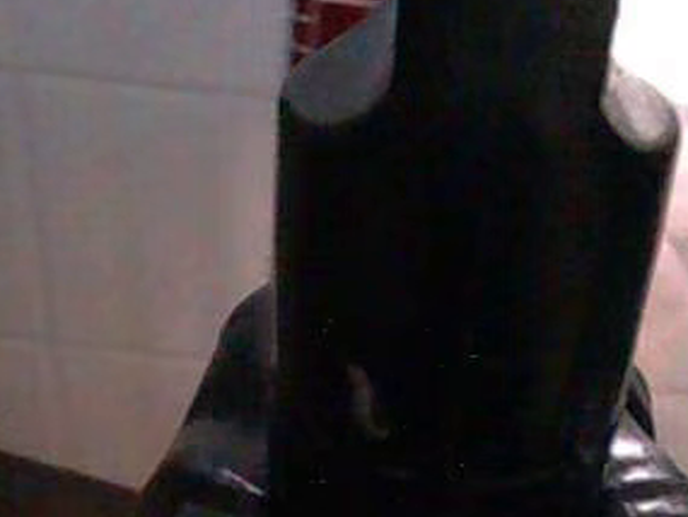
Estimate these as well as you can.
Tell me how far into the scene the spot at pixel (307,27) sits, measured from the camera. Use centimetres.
58.6
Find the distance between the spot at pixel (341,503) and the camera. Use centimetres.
6.4
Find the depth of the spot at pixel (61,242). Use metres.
0.707
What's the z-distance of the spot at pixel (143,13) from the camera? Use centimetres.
59.9
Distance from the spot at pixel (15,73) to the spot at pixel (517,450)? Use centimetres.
62.2
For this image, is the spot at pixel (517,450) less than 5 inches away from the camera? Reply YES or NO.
YES
